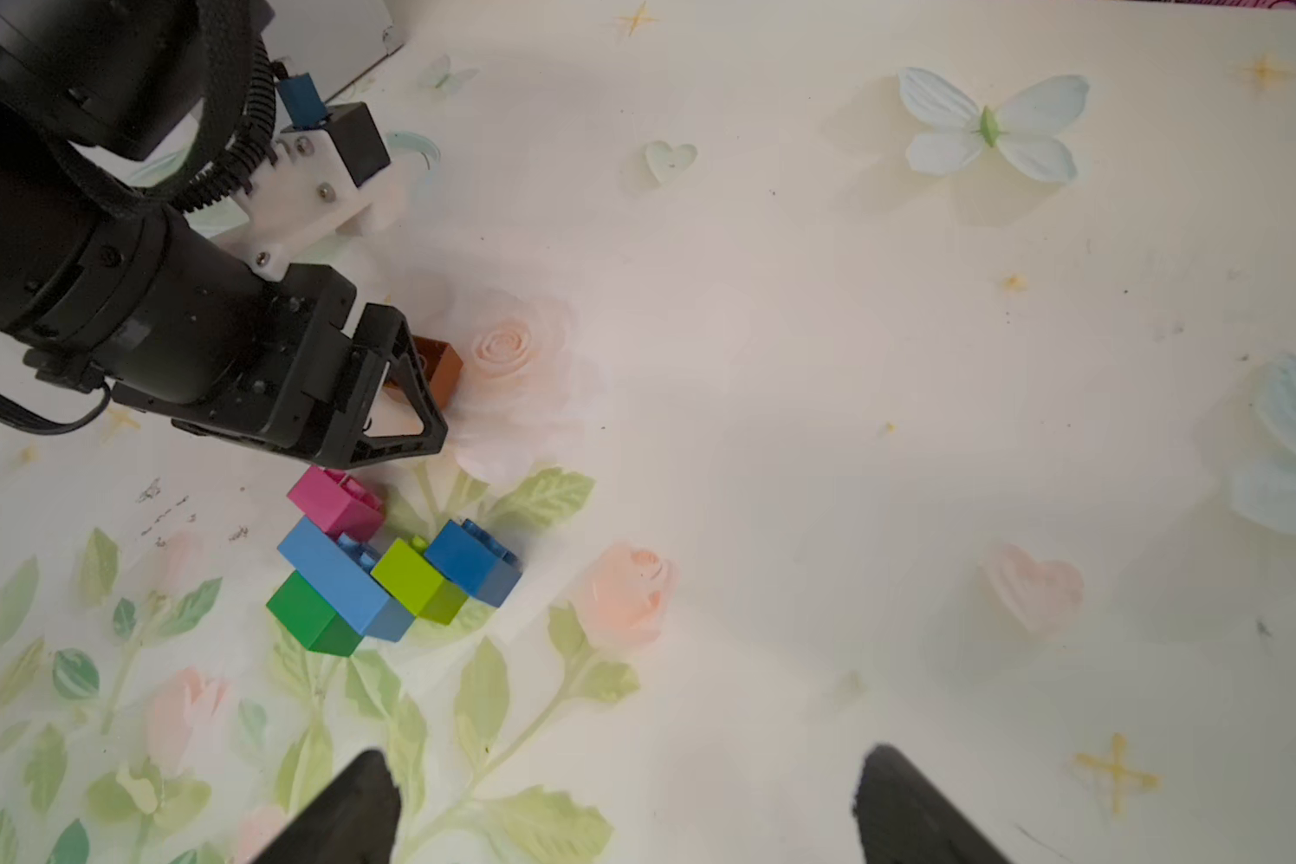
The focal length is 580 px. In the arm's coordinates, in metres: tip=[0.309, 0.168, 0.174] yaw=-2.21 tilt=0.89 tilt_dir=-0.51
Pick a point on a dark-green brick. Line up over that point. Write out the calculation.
Dark-green brick: pixel (312, 618)
Going straight down, the gripper lands at: (694, 735)
Gap right in the image ≈ -0.168 m
Gap up in the image ≈ 0.043 m
Image right, in the arm's axes = (cos(yaw), sin(yaw)) = (cos(-2.21), sin(-2.21)) = (-0.597, -0.803)
Image up, in the arm's axes = (-sin(yaw), cos(yaw)) = (0.803, -0.597)
Move = gap right × image right + gap up × image up = -0.168 × (-0.597, -0.803) + 0.043 × (0.803, -0.597) = (0.135, 0.109) m
Target = tip + move = (0.309, 0.168) + (0.135, 0.109) = (0.444, 0.277) m
Distance to move = √(0.135² + 0.109²) = 0.174 m
Lined up before moving (within 0.02 m)? 0.174 ≥ 0.02, so no
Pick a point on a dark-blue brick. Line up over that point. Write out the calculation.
Dark-blue brick: pixel (474, 561)
Going straight down, the gripper lands at: (694, 735)
Gap right in the image ≈ -0.093 m
Gap up in the image ≈ 0.065 m
Image right, in the arm's axes = (cos(yaw), sin(yaw)) = (cos(-2.21), sin(-2.21)) = (-0.597, -0.803)
Image up, in the arm's axes = (-sin(yaw), cos(yaw)) = (0.803, -0.597)
Move = gap right × image right + gap up × image up = -0.093 × (-0.597, -0.803) + 0.065 × (0.803, -0.597) = (0.108, 0.036) m
Target = tip + move = (0.309, 0.168) + (0.108, 0.036) = (0.417, 0.204) m
Distance to move = √(0.108² + 0.036²) = 0.114 m
Lined up before moving (within 0.02 m)? 0.114 ≥ 0.02, so no
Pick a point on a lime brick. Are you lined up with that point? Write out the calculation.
Lime brick: pixel (420, 583)
Going straight down, the gripper lands at: (694, 735)
Gap right in the image ≈ -0.117 m
Gap up in the image ≈ 0.057 m
Image right, in the arm's axes = (cos(yaw), sin(yaw)) = (cos(-2.21), sin(-2.21)) = (-0.597, -0.803)
Image up, in the arm's axes = (-sin(yaw), cos(yaw)) = (0.803, -0.597)
Move = gap right × image right + gap up × image up = -0.117 × (-0.597, -0.803) + 0.057 × (0.803, -0.597) = (0.116, 0.060) m
Target = tip + move = (0.309, 0.168) + (0.116, 0.060) = (0.425, 0.228) m
Distance to move = √(0.116² + 0.060²) = 0.131 m
Lined up (within 0.02 m)? 0.131 ≥ 0.02, so no
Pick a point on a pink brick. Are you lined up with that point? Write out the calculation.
Pink brick: pixel (335, 501)
Going straight down, the gripper lands at: (694, 735)
Gap right in the image ≈ -0.169 m
Gap up in the image ≈ 0.095 m
Image right, in the arm's axes = (cos(yaw), sin(yaw)) = (cos(-2.21), sin(-2.21)) = (-0.597, -0.803)
Image up, in the arm's axes = (-sin(yaw), cos(yaw)) = (0.803, -0.597)
Move = gap right × image right + gap up × image up = -0.169 × (-0.597, -0.803) + 0.095 × (0.803, -0.597) = (0.177, 0.079) m
Target = tip + move = (0.309, 0.168) + (0.177, 0.079) = (0.486, 0.247) m
Distance to move = √(0.177² + 0.079²) = 0.194 m
Lined up (within 0.02 m)? 0.194 ≥ 0.02, so no
